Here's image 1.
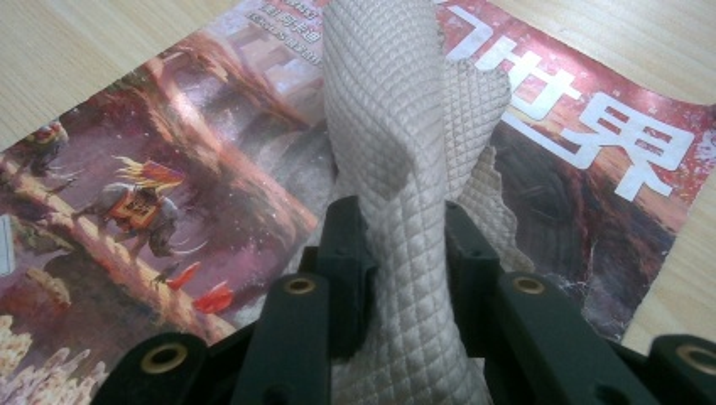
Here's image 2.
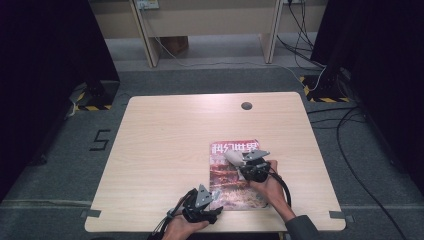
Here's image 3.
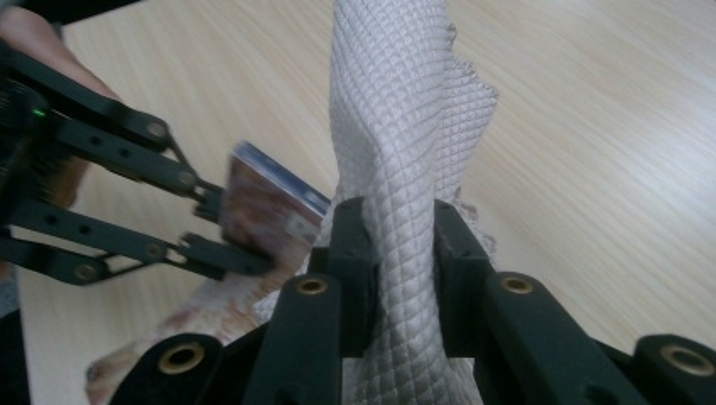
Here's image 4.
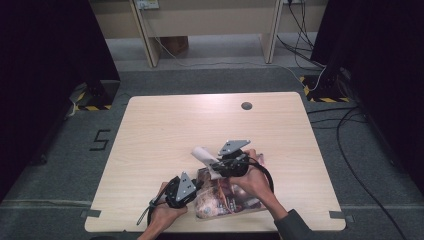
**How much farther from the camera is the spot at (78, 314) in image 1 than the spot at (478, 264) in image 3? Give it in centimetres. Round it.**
3 centimetres

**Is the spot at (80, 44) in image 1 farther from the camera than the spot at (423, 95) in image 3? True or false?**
True

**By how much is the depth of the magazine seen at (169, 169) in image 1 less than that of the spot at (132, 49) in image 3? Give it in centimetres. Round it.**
21 centimetres

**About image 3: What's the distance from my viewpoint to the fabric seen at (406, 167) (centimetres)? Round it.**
Approximately 8 centimetres

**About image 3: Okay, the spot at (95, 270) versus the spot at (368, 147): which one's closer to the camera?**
The spot at (368, 147)

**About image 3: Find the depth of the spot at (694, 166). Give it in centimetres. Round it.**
Approximately 24 centimetres

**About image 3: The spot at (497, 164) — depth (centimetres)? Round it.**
Approximately 25 centimetres

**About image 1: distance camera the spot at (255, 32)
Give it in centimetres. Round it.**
Approximately 15 centimetres

